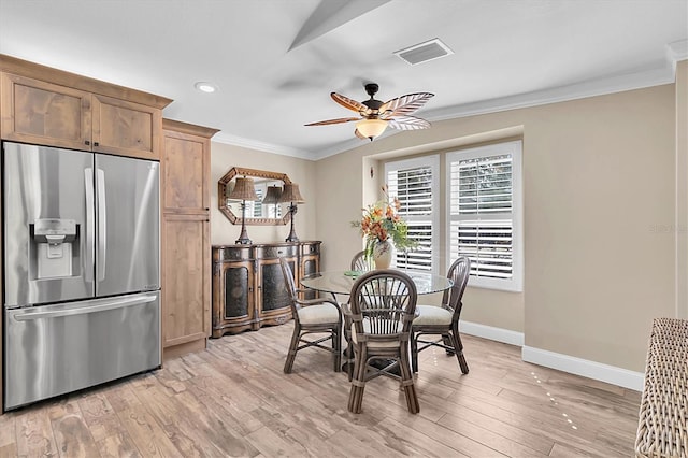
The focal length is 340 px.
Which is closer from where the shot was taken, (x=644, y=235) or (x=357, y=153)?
(x=644, y=235)

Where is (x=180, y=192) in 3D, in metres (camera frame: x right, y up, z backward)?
(-1.70, 0.37, -3.48)

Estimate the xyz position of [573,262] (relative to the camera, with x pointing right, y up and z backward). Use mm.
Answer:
(2064, -305, -3020)

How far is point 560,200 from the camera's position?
308cm

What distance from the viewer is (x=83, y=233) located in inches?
102

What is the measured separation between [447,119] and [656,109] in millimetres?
1779

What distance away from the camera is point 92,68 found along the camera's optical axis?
260 cm

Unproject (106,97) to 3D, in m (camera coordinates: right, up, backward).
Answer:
(-1.92, 1.07, -2.73)

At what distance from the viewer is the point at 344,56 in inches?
96.5

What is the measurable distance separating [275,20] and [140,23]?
83 cm

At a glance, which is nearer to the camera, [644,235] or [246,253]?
[644,235]

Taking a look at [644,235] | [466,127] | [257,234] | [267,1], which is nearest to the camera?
[267,1]

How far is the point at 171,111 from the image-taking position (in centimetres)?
354

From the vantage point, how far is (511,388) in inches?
107

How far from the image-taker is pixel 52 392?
2.48 m

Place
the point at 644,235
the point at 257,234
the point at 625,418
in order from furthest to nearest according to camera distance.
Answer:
the point at 257,234 > the point at 644,235 > the point at 625,418

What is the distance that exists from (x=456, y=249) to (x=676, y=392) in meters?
3.34

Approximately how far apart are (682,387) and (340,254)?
4349 millimetres

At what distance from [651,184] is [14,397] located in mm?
4985

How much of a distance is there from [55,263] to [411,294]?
8.66 feet

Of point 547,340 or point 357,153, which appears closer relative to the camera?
point 547,340

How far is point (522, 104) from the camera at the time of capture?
329 cm

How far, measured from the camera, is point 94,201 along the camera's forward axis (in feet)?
8.71
